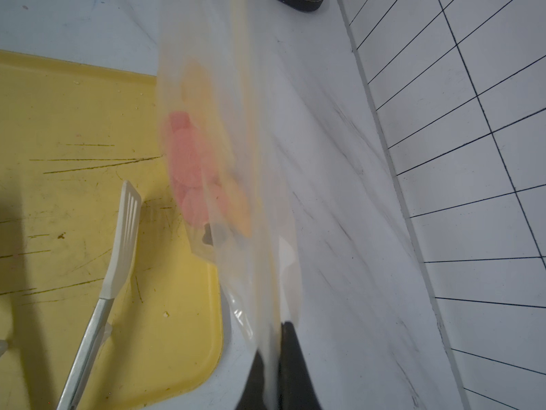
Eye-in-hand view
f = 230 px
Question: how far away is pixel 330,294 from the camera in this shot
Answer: The range from the camera to pixel 330,294 is 30.0 cm.

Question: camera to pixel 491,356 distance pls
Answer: Pixel 491,356 has a depth from the camera of 32.8 cm.

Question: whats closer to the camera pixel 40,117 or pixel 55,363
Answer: Looking at pixel 40,117 and pixel 55,363, what sits nearer the lens is pixel 55,363.

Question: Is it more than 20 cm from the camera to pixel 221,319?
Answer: yes

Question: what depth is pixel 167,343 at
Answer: The estimated depth of pixel 167,343 from the camera is 22.1 cm.

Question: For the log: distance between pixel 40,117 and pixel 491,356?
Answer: From pixel 40,117 to pixel 491,356 it is 62.7 cm.

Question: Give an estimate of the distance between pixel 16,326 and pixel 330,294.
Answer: Taking depth into account, pixel 16,326 and pixel 330,294 are 30.3 cm apart.

